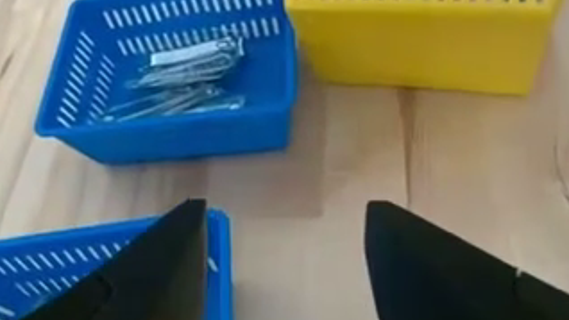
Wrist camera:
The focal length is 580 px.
depth of the spot at (215, 256) = 29 cm
sensor-to-blue bin seen at (4, 272) distance = 30 cm
more remote of the spot at (396, 238) and the spot at (253, 170) = The spot at (253, 170)
the spot at (514, 111) depth from viewpoint = 34 cm
measured distance the spot at (256, 151) to the blue bin seen at (4, 272) = 16 cm
lens-to-spot at (562, 59) distance = 35 cm
distance from camera to the spot at (256, 151) = 36 cm
direct distance the spot at (215, 256)–the spot at (396, 238) = 21 cm
